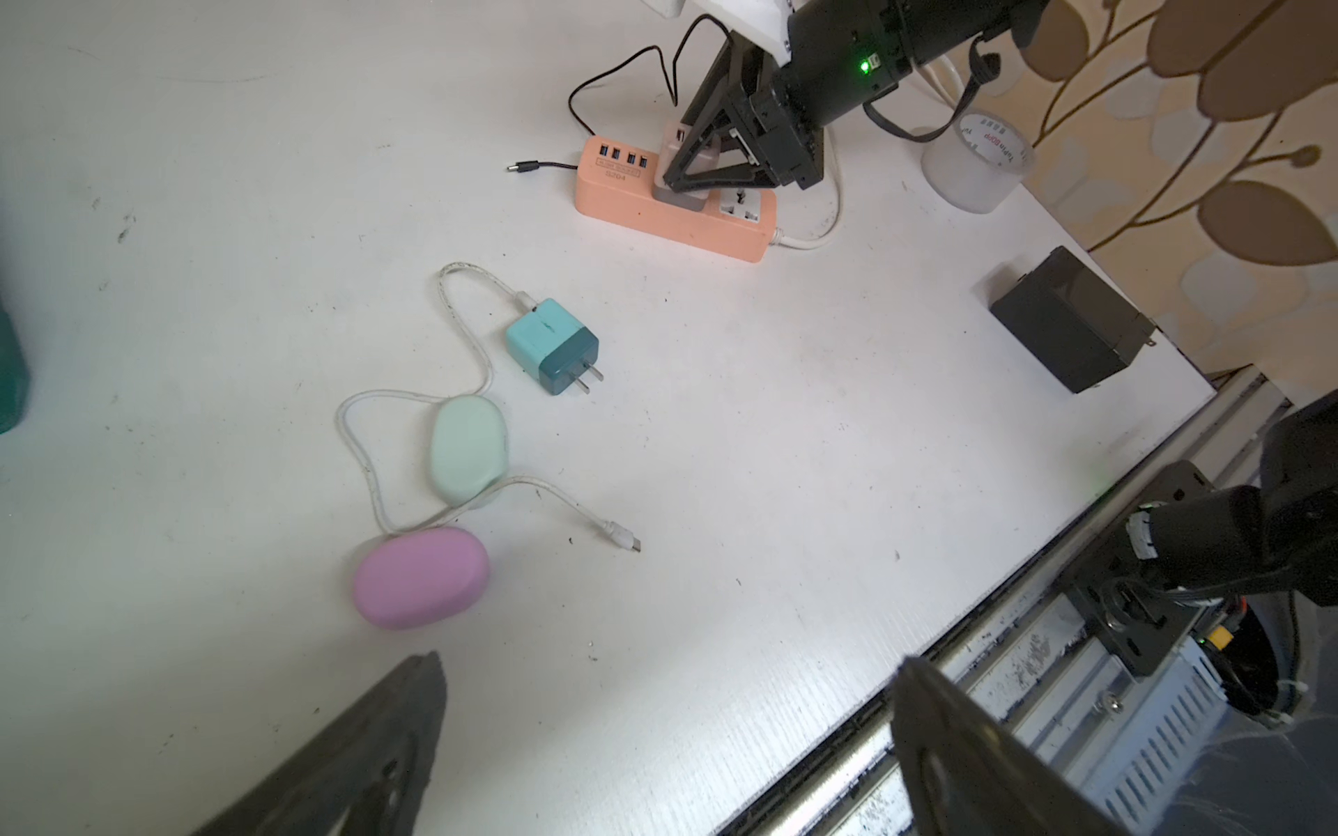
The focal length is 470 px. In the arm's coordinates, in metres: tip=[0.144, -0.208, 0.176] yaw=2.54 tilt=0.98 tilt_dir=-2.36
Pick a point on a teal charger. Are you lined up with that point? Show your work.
Teal charger: pixel (550, 343)
Spot straight below the gripper: (582, 682)
Gap right in the picture ~ -0.035 m
Gap up in the picture ~ 0.171 m
Picture right, in the arm's axes = (cos(yaw), sin(yaw)) = (cos(2.54), sin(2.54)) = (-0.824, 0.566)
Picture up, in the arm's axes = (-sin(yaw), cos(yaw)) = (-0.566, -0.824)
Move = gap right * picture right + gap up * picture up = -0.035 * (-0.824, 0.566) + 0.171 * (-0.566, -0.824) = (-0.068, -0.161) m
Goal = tip + move = (0.144, -0.208) + (-0.068, -0.161) = (0.076, -0.369) m
Length of the move = sqrt((-0.068)**2 + (-0.161)**2) = 0.175 m
Lined up (within 0.02 m)? 0.175 >= 0.02, so no
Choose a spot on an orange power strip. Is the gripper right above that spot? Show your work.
Orange power strip: pixel (732, 228)
Spot straight below the gripper: (582, 682)
Gap right in the picture ~ 0.088 m
Gap up in the picture ~ 0.289 m
Picture right, in the arm's axes = (cos(yaw), sin(yaw)) = (cos(2.54), sin(2.54)) = (-0.824, 0.566)
Picture up, in the arm's axes = (-sin(yaw), cos(yaw)) = (-0.566, -0.824)
Move = gap right * picture right + gap up * picture up = 0.088 * (-0.824, 0.566) + 0.289 * (-0.566, -0.824) = (-0.236, -0.188) m
Goal = tip + move = (0.144, -0.208) + (-0.236, -0.188) = (-0.092, -0.396) m
Length of the move = sqrt((-0.236)**2 + (-0.188)**2) = 0.302 m
Lined up (within 0.02 m)? 0.302 >= 0.02, so no
